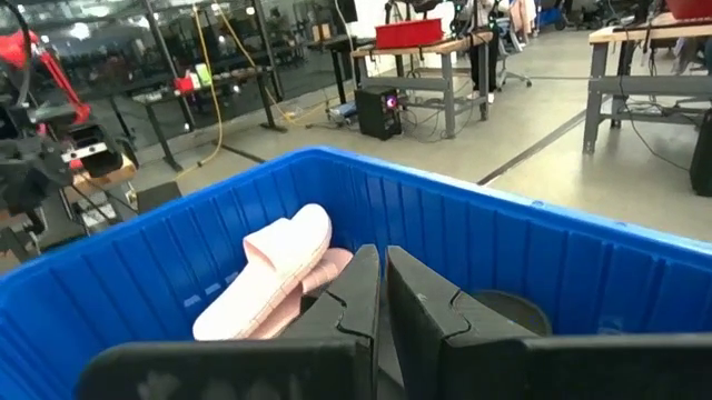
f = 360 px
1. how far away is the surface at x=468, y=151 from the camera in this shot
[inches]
Approx. 124.8 inches.
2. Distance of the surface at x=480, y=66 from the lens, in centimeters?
Approx. 363.7 centimeters.
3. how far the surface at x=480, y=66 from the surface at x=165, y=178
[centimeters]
Approx. 342.0 centimeters.
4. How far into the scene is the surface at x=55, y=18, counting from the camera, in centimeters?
Approx. 378.9 centimeters.
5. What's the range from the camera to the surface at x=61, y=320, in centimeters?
Approx. 39.0 centimeters.
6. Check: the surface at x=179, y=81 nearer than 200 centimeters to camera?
No.
